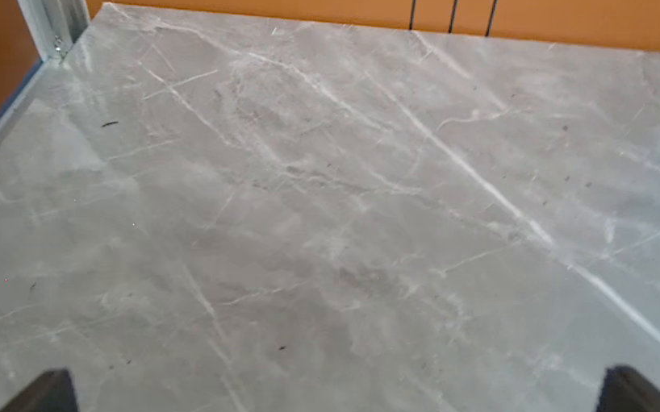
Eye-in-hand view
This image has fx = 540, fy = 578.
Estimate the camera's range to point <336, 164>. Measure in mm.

391 mm.

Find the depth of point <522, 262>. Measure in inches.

13.7 in.

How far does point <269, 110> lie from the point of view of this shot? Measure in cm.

42.2 cm.

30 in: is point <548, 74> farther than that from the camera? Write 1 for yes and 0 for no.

0

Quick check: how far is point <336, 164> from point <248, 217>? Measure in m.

0.072 m.

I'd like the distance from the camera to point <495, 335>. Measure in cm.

32.0 cm.

